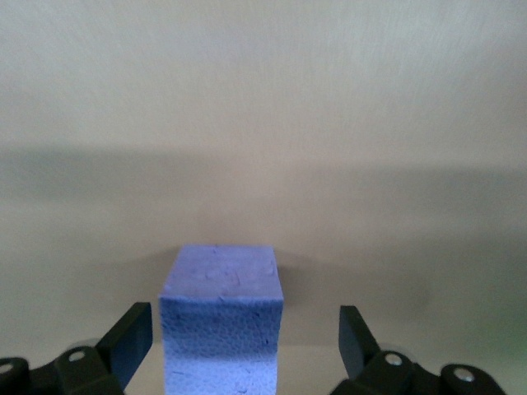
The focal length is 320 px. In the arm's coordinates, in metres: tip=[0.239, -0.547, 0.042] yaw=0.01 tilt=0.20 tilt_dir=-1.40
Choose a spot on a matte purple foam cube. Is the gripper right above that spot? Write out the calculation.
Matte purple foam cube: pixel (220, 298)
Spot straight below the gripper: (246, 321)
Offset right in the picture ≈ -0.011 m
Offset up in the picture ≈ 0.023 m
Picture right, in the arm's axes = (cos(yaw), sin(yaw)) = (cos(0.01), sin(0.01)) = (1.000, 0.010)
Picture up, in the arm's axes = (-sin(yaw), cos(yaw)) = (-0.010, 1.000)
Move = offset right * picture right + offset up * picture up = -0.011 * (1.000, 0.010) + 0.023 * (-0.010, 1.000) = (-0.011, 0.023) m
Goal = tip + move = (0.239, -0.547) + (-0.011, 0.023) = (0.228, -0.524) m
Distance to move = sqrt((-0.011)^2 + 0.023^2) = 0.025 m
Lined up (within 0.02 m)? 0.025 >= 0.02, so no
